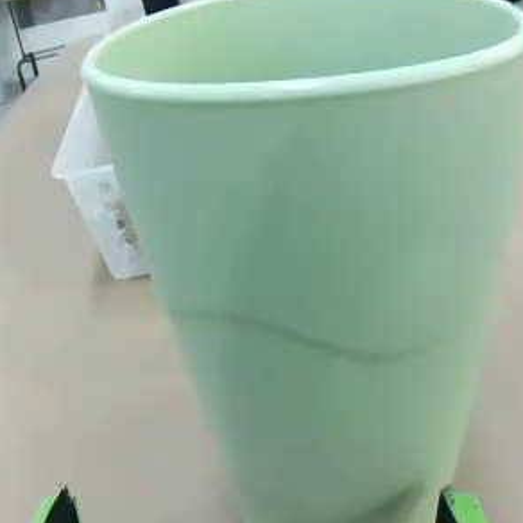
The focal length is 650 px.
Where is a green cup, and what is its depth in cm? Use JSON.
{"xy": [323, 271], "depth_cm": 10.7}
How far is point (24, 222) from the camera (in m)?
0.417
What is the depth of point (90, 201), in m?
0.301
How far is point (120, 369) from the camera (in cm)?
28.8
